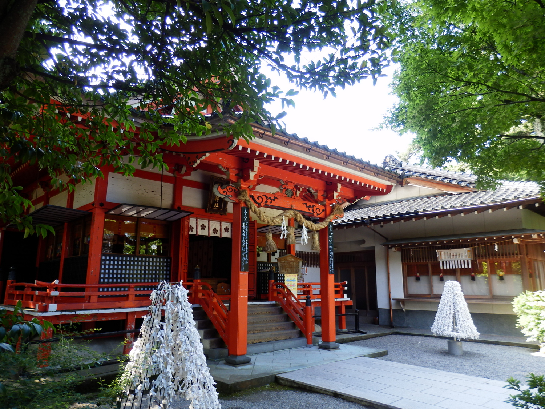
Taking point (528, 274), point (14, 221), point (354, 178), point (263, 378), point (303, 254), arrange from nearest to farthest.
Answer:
point (14, 221)
point (263, 378)
point (354, 178)
point (528, 274)
point (303, 254)

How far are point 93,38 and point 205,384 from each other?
146 inches

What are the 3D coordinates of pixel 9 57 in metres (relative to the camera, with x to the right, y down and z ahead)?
(-1.71, -0.95, 2.36)

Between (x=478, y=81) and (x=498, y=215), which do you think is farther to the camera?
(x=498, y=215)

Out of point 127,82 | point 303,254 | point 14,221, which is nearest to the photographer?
point 14,221

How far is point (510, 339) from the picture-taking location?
9945mm

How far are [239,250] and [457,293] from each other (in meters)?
5.44

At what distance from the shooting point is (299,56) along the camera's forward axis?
3490 millimetres

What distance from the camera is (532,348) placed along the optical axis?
9195 mm

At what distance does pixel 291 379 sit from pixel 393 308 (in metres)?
8.06

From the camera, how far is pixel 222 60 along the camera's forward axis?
11.5 feet

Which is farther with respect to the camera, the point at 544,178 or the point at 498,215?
the point at 498,215

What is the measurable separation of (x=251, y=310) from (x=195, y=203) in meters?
3.00

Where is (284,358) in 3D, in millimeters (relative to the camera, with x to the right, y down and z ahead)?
(246, 3119, 7367)

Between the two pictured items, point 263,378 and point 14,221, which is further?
point 263,378

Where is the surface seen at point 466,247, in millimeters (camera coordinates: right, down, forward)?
(5996, 1312, 11234)

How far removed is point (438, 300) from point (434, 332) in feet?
11.0

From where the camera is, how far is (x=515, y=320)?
10.4 meters

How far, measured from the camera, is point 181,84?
11.9 ft

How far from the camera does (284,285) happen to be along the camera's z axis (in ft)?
31.8

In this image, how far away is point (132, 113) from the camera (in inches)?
228

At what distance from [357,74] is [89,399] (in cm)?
432

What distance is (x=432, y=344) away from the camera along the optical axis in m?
9.95
